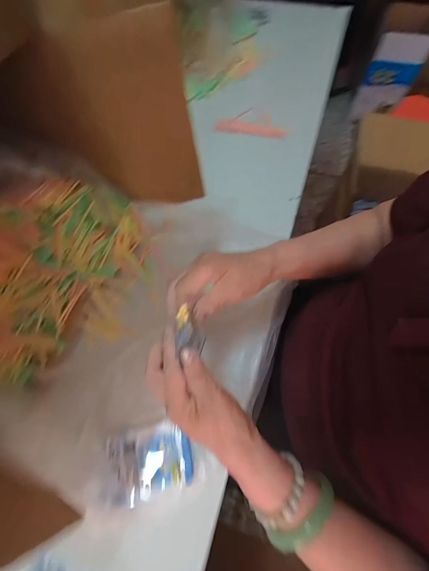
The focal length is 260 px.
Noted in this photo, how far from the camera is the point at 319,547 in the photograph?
0.218 metres

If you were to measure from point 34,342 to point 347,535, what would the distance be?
40.7cm

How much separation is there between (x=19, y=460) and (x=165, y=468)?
0.503 ft

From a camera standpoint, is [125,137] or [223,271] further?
[125,137]

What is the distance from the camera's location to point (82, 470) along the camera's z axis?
0.279m

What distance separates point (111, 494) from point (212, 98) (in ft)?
2.726

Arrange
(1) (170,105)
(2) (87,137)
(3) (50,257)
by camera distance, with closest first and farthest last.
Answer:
(1) (170,105) < (3) (50,257) < (2) (87,137)

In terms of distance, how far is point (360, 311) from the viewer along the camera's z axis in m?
0.270

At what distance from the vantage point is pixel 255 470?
0.227m

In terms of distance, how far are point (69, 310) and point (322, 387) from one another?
0.356 meters

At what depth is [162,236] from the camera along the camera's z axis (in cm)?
44.6

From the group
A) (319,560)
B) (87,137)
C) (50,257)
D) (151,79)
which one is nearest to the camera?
(319,560)

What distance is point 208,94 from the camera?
65.7 cm

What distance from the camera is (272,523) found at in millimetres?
221

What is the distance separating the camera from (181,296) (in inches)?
10.61

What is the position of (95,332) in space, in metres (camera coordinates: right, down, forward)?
(-0.173, 0.069, 0.373)

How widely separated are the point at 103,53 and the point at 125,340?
1.153 ft

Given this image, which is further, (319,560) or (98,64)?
(98,64)

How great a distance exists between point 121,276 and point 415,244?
385 millimetres

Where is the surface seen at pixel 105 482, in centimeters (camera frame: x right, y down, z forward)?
(-11.9, 21.7, 28.1)

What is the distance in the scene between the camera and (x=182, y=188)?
20.92 inches

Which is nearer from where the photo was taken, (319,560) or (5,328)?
(319,560)

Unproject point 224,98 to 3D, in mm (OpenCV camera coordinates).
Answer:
(28, -523, 713)
